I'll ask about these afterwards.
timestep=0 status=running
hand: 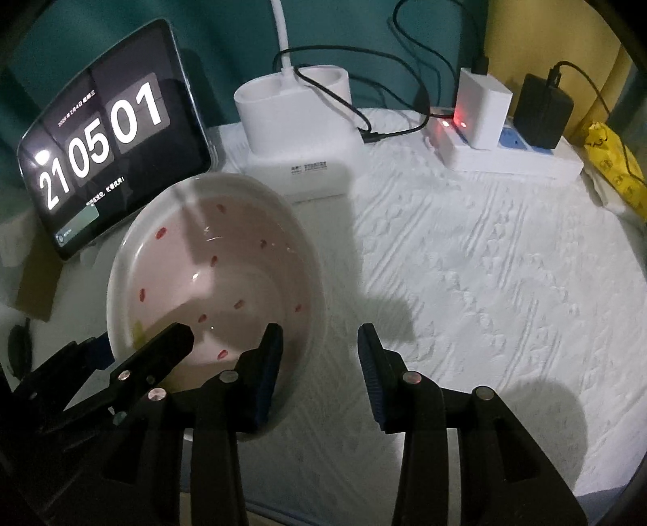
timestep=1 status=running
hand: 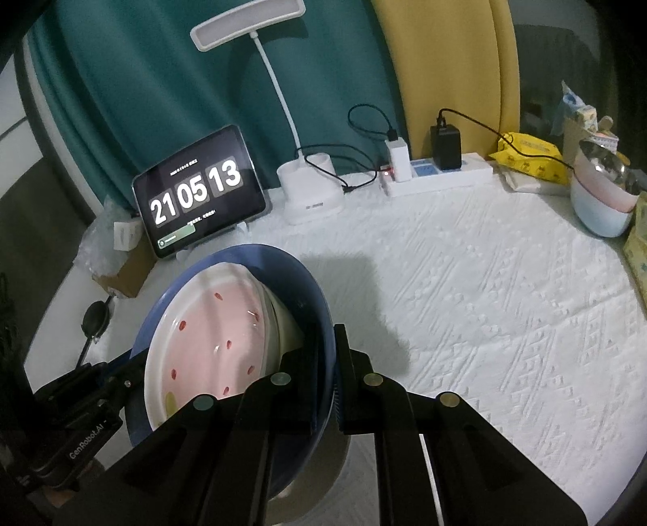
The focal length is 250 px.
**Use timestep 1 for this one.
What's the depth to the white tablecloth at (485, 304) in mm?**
207 millimeters

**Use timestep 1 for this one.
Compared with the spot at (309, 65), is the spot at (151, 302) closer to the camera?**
no

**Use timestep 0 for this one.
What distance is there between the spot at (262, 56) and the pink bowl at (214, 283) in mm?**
208 millimeters

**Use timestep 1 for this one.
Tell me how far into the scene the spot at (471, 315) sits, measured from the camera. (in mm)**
206 millimeters

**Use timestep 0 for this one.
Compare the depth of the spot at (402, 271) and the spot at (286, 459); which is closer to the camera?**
the spot at (286, 459)

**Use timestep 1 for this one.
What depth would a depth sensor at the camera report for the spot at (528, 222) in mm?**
248 millimeters

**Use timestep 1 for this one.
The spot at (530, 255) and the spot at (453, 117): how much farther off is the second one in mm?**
92 millimeters

